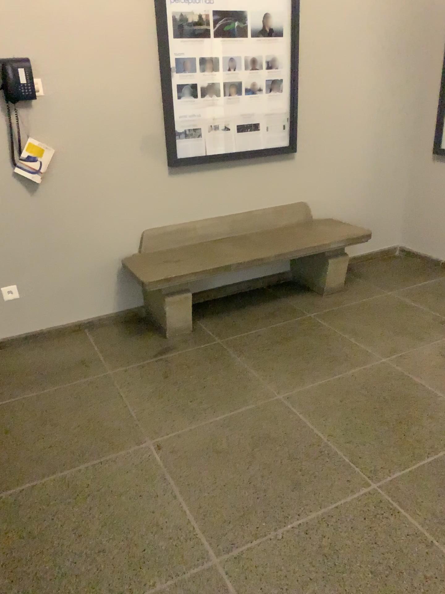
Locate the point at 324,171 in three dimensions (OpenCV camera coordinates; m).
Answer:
(0.79, -0.90, 3.77)

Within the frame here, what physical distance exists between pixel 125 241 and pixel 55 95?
957 mm

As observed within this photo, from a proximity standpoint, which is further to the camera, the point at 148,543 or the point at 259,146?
the point at 259,146

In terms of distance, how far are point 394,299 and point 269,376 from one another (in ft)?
4.33

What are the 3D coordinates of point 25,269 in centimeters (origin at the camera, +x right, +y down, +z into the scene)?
(-119, -13, 301)

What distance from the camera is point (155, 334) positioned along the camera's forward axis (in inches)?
126

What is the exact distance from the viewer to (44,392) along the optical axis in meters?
2.61

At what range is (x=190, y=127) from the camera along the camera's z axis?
3.19 metres

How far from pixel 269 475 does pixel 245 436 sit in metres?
0.26

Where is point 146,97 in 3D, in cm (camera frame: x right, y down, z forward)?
(-46, -117, 300)

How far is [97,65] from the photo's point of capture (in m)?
2.82

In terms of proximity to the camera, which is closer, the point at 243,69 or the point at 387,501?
the point at 387,501

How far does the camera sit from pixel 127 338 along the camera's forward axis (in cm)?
315

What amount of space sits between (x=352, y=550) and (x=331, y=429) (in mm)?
629

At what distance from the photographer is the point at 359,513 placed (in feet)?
5.87

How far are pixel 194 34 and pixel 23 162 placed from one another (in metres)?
1.29

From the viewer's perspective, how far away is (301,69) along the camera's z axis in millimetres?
3393

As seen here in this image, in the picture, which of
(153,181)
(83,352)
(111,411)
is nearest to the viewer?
(111,411)

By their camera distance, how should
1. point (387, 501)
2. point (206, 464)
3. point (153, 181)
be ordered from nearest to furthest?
point (387, 501), point (206, 464), point (153, 181)

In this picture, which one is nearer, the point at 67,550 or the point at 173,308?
the point at 67,550

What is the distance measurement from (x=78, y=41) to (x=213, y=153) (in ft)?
3.42

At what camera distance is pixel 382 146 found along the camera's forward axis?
3912 millimetres

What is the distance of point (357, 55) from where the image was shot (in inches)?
140
